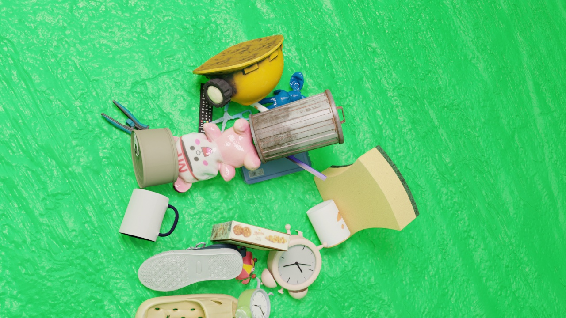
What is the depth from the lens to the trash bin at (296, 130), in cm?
94.5
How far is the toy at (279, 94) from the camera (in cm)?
110.8
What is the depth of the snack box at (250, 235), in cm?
94.3
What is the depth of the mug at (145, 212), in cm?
88.1
